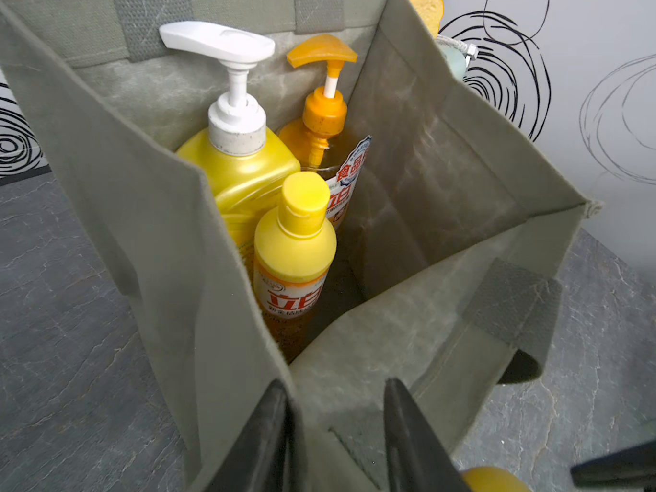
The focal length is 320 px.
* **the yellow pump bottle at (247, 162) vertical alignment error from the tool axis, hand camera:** 1.9 cm up
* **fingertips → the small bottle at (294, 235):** 10.4 cm
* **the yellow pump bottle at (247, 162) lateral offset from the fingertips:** 5.7 cm left
